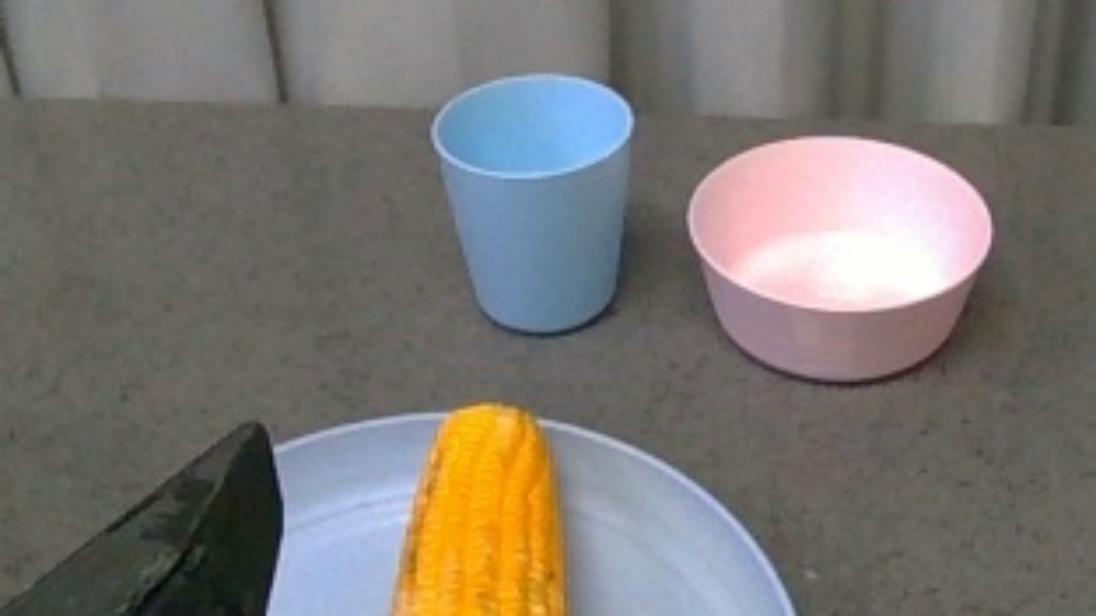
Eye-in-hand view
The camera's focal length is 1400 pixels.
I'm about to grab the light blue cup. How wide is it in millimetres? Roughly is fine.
67
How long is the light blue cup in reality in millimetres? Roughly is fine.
107
